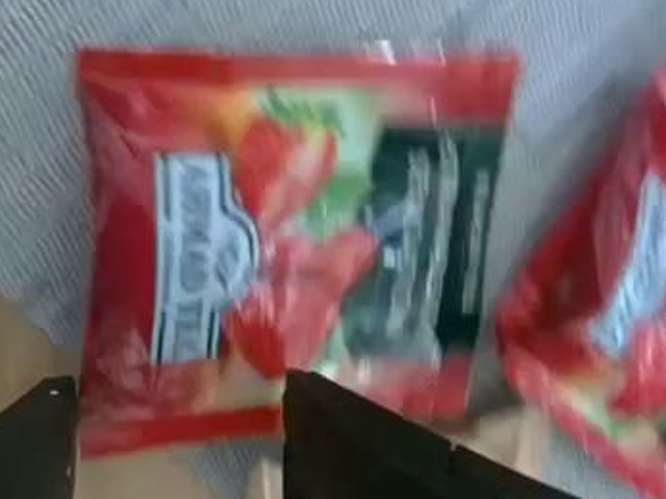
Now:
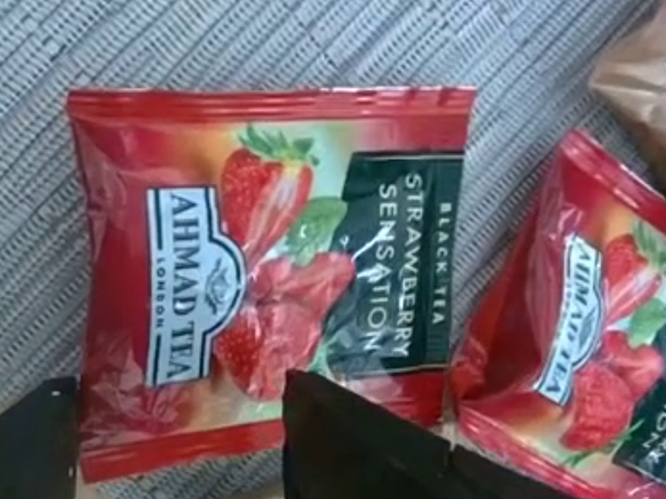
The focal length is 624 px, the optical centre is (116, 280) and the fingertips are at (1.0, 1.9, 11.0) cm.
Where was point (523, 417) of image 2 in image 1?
[575, 368]
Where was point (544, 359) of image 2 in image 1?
[605, 309]
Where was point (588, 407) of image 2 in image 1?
[643, 370]
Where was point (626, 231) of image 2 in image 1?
out of view
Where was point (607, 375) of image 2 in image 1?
out of view
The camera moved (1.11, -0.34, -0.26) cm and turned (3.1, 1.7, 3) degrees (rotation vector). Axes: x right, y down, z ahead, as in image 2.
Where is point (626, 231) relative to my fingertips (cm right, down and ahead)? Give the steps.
Same point in image 1: out of view, so can't triangulate
Depth by eye ≈ 12.4 cm
Right of the camera ≈ 10.3 cm
Down from the camera ≈ -1.0 cm
Offset = (right, down, depth) − fingertips = (10.3, -1.0, 12.4) − (1.0, 1.9, 11.0) = (9.3, -2.9, 1.4) cm
Would the fingertips close on that exact spot? no
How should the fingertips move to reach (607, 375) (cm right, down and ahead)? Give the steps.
Same point in image 1: out of view, so can't triangulate
Depth by eye ≈ 12.7 cm
Right of the camera = (x − centre x) × depth / focal length = (607 − 116) × 12.7 / 624 = 10.0 cm
Down from the camera = (y − centre y) × depth / focal length = (375 − 280) × 12.7 / 624 = 1.9 cm
Offset = (right, down, depth) − fingertips = (10.0, 1.9, 12.7) − (1.0, 1.9, 11.0) = (9.0, 0.0, 1.7) cm
Would the fingertips close on that exact spot? no
